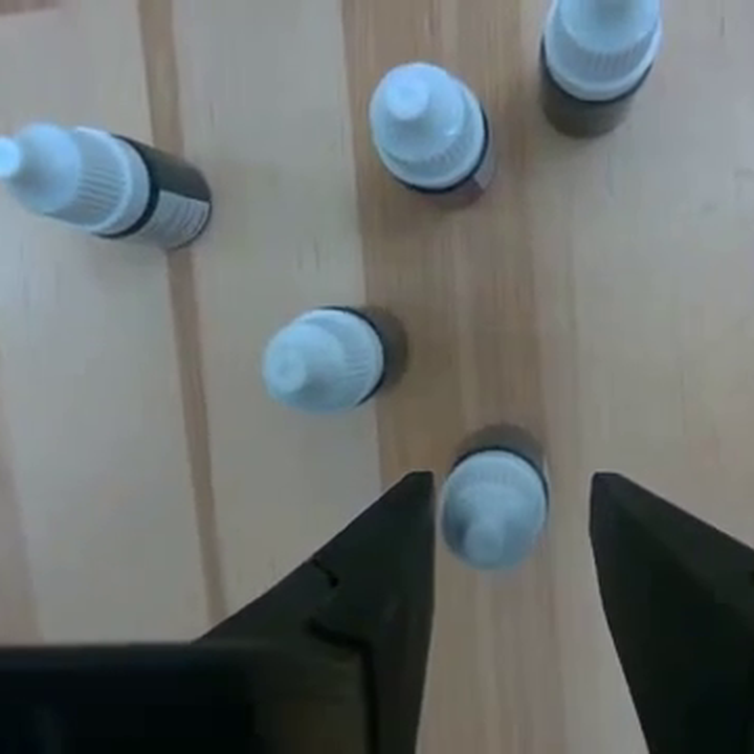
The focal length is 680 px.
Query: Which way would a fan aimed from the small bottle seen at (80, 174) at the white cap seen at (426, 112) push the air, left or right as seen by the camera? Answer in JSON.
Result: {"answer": "right"}
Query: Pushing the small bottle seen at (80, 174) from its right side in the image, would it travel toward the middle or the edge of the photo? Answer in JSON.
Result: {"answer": "the edge"}
